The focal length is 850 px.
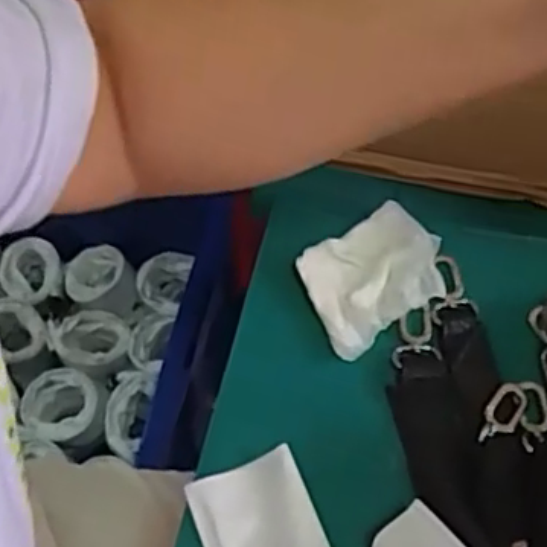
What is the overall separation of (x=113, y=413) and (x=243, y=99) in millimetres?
750

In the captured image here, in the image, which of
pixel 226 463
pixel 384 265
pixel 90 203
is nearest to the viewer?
pixel 90 203

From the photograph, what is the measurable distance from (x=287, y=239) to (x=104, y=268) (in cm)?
69.1

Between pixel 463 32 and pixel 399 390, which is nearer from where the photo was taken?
pixel 463 32

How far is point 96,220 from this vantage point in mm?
1126

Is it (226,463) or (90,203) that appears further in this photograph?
(226,463)

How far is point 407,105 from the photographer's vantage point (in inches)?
12.72

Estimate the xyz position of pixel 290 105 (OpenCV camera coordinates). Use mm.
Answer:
(6, -65, 334)

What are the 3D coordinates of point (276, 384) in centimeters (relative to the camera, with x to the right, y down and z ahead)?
(0.2, 6.0, 45.2)

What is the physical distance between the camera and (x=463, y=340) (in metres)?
0.45

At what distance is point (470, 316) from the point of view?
46.2 centimetres

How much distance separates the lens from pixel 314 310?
46.3cm

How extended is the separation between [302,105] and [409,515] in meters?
0.20

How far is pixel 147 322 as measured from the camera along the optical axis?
109.2cm

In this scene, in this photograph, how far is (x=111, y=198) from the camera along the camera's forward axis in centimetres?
37.5

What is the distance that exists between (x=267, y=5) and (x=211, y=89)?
3.8 cm

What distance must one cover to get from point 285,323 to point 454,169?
0.14 meters

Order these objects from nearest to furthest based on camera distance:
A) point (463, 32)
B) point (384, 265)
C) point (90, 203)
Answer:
point (463, 32) < point (90, 203) < point (384, 265)

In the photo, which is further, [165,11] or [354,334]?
[354,334]

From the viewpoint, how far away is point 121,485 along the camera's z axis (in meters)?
0.59

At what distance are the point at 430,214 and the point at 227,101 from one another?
19.9cm

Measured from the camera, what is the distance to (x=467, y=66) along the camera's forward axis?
305mm

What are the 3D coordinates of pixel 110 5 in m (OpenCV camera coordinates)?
(-0.066, -0.108, 0.345)
